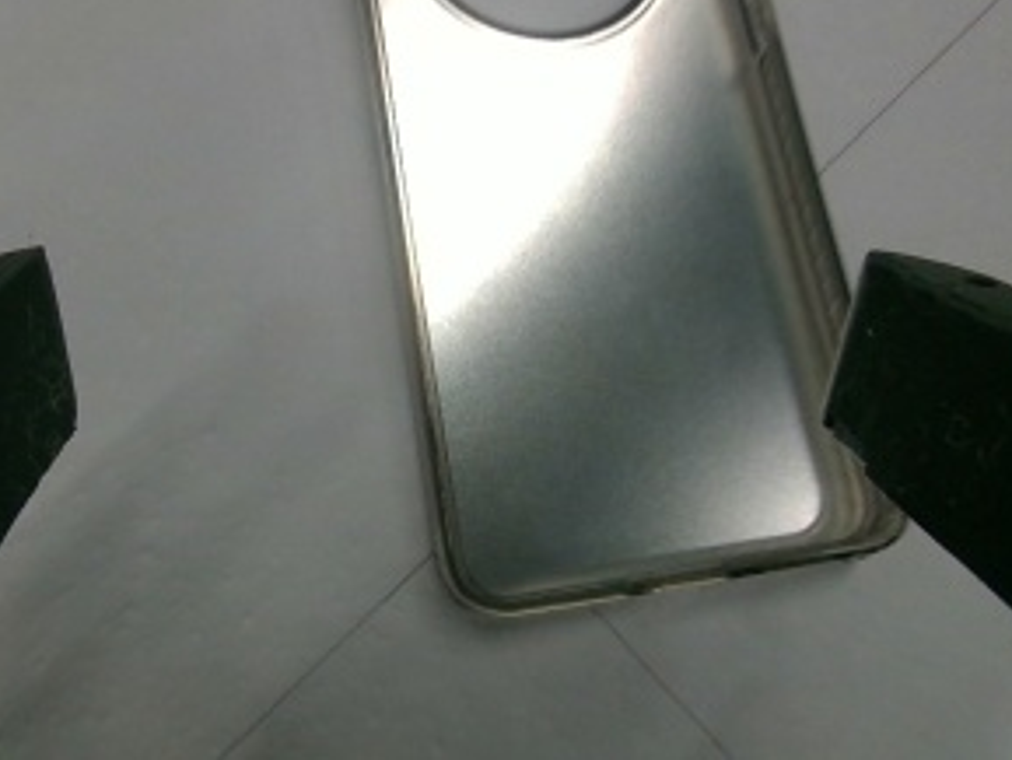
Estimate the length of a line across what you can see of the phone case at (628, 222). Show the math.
True size ≈ 10.7 cm
Edge pixels: (602, 20), (675, 582)
Size in pixels = √((675 − 602)² + (582 − 20)²) = 567 px
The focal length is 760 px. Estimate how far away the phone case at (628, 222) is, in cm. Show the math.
Depth = focal length × true size / size in pixels = 760 × 10.7 / 567 = 14.3 cm
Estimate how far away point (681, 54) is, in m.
0.15
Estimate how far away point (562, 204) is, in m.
0.14
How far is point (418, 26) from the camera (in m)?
0.15
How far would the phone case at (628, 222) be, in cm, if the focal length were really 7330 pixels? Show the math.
Depth = focal length × true size / size in pixels = 7330 × 10.7 / 567 = 138.3 cm
